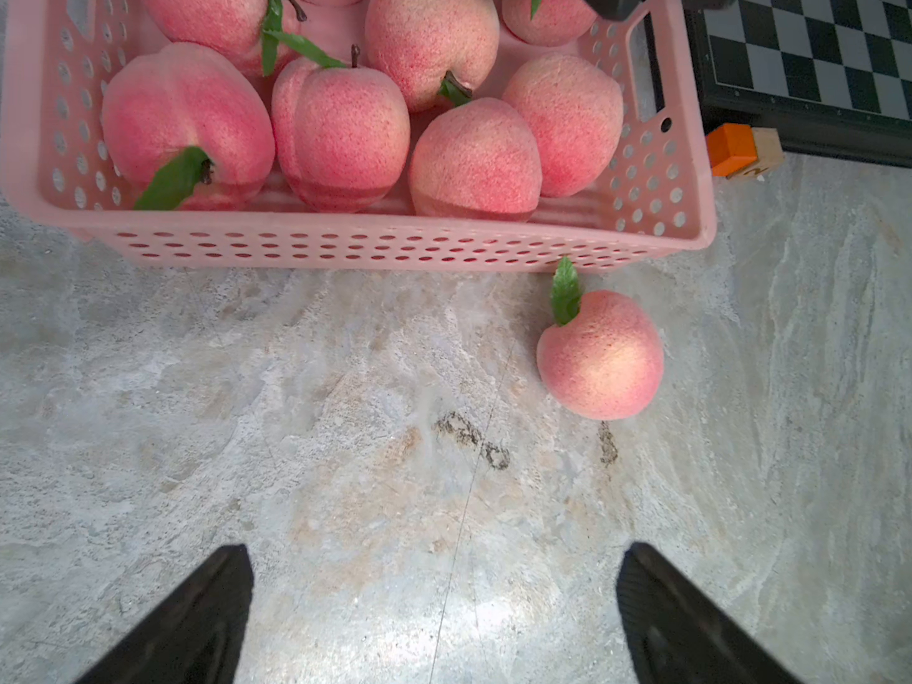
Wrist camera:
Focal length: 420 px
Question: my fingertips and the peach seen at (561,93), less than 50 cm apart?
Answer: Yes.

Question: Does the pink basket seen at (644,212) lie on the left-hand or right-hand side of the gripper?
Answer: Right, judging by the image.

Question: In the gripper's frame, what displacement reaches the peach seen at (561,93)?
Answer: Using the gripper's own axes, the move from the fingertips to the peach seen at (561,93) is 0.076 m right, 0.090 m up and 0.213 m forward.

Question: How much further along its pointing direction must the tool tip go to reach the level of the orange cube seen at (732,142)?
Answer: Looks like 0.304 m.

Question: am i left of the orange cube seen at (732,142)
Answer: Yes.

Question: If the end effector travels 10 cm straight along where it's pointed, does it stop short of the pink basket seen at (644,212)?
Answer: Yes.

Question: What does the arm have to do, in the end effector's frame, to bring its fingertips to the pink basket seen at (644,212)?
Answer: The gripper should go 0.144 m right, 0.023 m up and 0.222 m forward.

